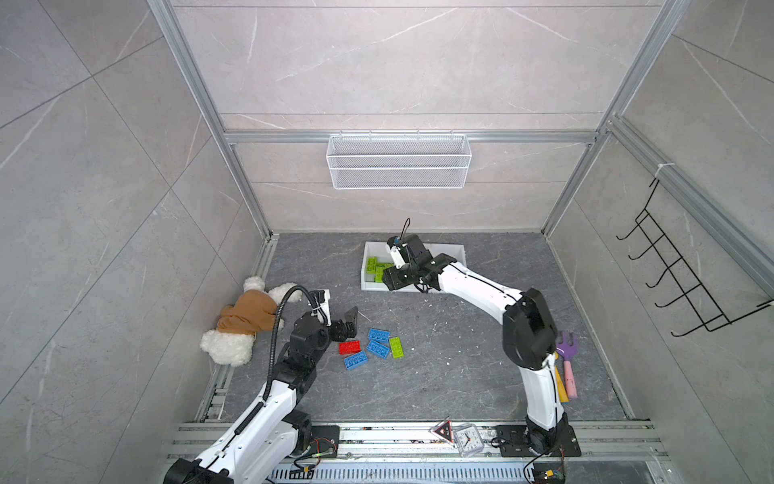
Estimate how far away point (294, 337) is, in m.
0.61
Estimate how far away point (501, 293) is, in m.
0.57
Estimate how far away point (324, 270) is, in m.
1.11
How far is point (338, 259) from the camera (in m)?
1.14
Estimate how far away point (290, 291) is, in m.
0.60
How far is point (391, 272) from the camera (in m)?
0.83
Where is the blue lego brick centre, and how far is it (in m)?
(375, 348), 0.892 m
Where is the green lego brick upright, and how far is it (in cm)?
(397, 348), 90.4 cm
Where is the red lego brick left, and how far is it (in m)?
(345, 347), 0.893 m
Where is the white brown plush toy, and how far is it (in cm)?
(250, 315), 90.5 cm
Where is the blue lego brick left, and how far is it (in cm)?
(351, 362), 87.2 cm
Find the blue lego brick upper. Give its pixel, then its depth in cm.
(383, 336), 91.9 cm
